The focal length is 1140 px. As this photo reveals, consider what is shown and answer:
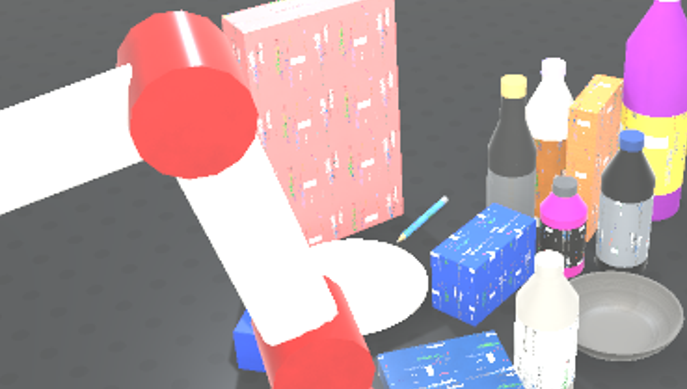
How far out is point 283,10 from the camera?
131.5 centimetres

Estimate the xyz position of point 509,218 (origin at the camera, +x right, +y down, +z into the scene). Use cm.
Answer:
(19.7, 2.9, 134.7)

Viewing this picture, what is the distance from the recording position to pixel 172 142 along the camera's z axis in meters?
0.906

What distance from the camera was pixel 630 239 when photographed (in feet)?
4.395

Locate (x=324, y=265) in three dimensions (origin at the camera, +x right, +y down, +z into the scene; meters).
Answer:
(-0.023, 0.088, 1.419)

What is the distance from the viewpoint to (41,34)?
2.064m

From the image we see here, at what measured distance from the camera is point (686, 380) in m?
1.209

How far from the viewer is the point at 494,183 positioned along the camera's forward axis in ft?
4.532

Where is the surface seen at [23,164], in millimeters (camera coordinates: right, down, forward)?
(-243, -22, 901)

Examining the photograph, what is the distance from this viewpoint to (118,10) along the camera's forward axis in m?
2.137

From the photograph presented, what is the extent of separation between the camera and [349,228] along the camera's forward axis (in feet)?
4.851

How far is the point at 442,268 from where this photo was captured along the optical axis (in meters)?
1.303
